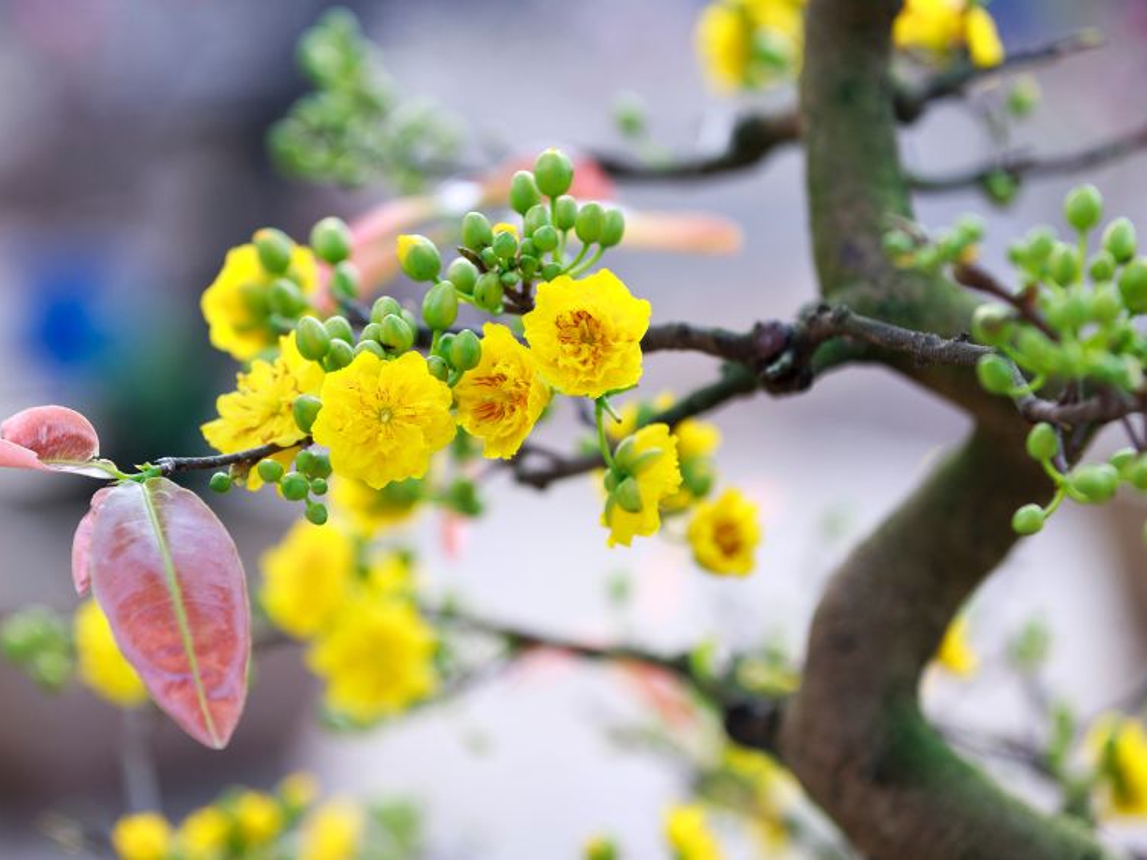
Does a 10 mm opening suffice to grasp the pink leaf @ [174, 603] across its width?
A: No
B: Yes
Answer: A
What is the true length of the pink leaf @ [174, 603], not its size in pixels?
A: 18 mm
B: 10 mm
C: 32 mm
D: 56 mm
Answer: D
